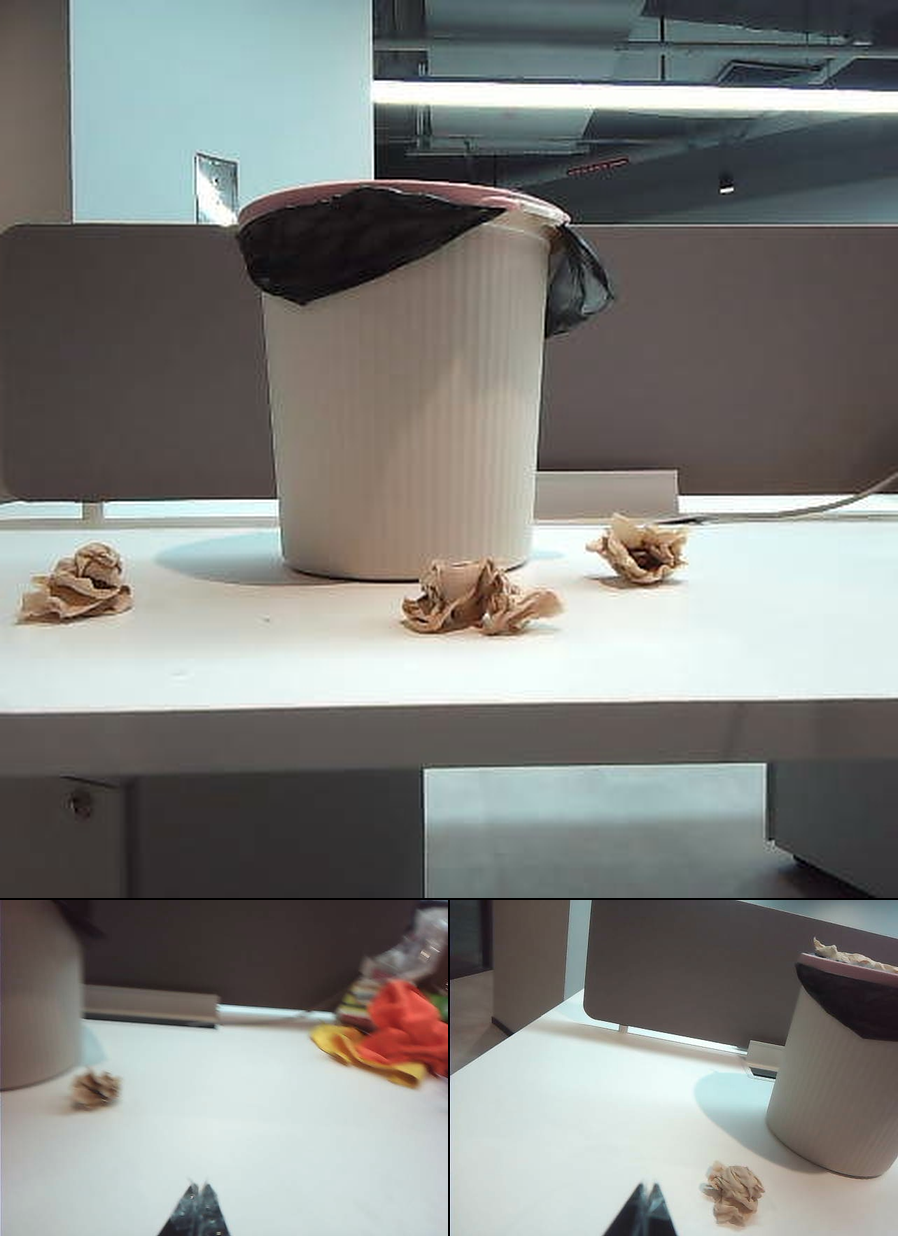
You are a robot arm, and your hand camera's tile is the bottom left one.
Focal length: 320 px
The side-to-side move that centers the gripper on the wad seen at x=94, y=1089 is 17 centimeters left.
The side-to-side move that centers the gripper on the can seen at x=30, y=1006 is 25 centimeters left.
Along where the gripper points, the separation between its tips and the can seen at x=30, y=1006 is 32 centimeters.
